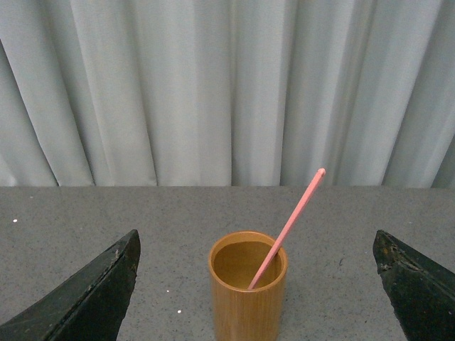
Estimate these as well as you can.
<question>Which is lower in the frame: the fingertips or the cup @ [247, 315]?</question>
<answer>the cup @ [247, 315]</answer>
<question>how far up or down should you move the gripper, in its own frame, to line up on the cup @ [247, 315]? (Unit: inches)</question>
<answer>7.5 down</answer>
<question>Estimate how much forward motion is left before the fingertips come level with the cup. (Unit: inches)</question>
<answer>3.7</answer>
